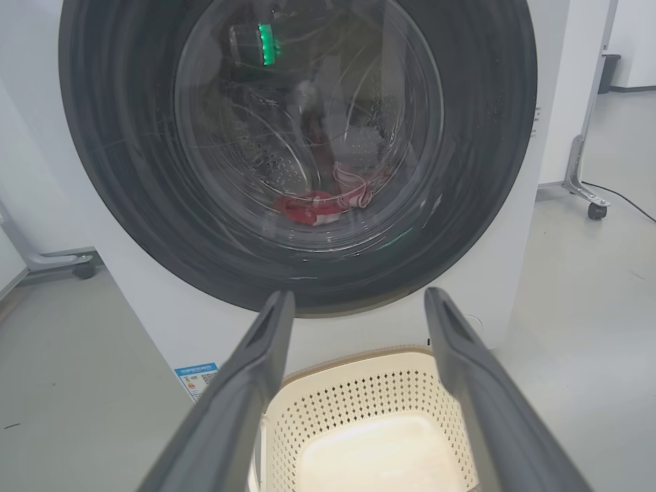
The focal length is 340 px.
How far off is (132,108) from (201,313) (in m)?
0.268

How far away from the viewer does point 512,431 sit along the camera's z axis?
0.184ft

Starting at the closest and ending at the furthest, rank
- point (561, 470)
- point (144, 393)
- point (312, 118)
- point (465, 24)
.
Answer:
point (561, 470)
point (465, 24)
point (312, 118)
point (144, 393)

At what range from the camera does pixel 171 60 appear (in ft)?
1.083

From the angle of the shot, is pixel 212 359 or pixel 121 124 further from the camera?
pixel 212 359

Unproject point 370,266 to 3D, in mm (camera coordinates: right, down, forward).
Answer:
(53, 27, 422)

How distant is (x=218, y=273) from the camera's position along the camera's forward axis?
0.407m

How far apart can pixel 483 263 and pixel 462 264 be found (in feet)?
0.110

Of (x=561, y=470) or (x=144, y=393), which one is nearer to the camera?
(x=561, y=470)

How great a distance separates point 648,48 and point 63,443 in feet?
12.338

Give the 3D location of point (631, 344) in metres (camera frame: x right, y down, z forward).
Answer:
(0.573, 0.187, 0.583)

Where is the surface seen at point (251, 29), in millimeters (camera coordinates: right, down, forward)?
(-78, -220, 338)

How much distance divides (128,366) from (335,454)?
1.618 ft

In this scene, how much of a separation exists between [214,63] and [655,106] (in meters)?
2.940

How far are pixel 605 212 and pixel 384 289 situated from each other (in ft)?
3.097

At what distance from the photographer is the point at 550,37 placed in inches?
12.80

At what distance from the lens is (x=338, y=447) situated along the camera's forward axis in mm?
508

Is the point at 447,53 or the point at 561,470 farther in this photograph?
the point at 447,53

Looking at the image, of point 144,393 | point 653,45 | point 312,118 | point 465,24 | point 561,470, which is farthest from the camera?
point 653,45

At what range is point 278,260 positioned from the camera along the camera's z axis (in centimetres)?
42.0

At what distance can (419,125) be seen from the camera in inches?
15.36

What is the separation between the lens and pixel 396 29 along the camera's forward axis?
328 mm

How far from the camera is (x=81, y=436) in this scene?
0.603 m
